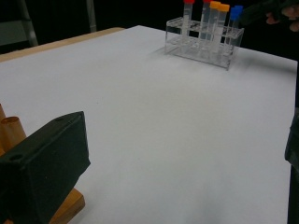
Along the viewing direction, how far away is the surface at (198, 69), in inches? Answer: 16.4in
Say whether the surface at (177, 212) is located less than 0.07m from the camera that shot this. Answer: no
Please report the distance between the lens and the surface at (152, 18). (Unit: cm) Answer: 127.5cm
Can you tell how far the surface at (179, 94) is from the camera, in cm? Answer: 33.0cm
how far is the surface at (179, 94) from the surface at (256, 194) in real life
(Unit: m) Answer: 0.189m
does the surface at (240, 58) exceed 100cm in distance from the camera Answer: no
